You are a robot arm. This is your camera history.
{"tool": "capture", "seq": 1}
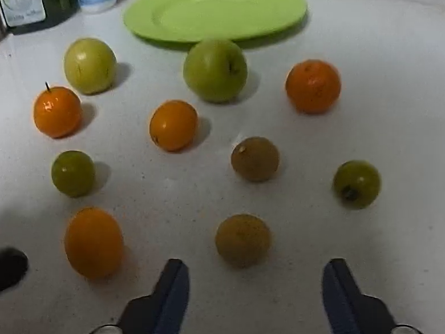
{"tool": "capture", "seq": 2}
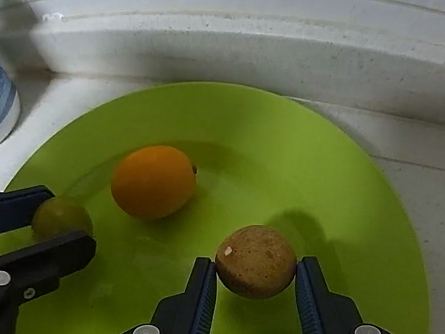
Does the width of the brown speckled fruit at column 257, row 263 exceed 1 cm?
yep
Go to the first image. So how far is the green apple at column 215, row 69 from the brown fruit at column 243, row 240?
13.5 cm
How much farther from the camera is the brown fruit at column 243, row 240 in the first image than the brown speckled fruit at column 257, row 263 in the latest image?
5.3 cm
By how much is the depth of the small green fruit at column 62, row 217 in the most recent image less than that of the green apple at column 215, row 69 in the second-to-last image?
10.8 cm
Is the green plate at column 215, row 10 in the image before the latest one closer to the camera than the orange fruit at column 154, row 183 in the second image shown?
nope
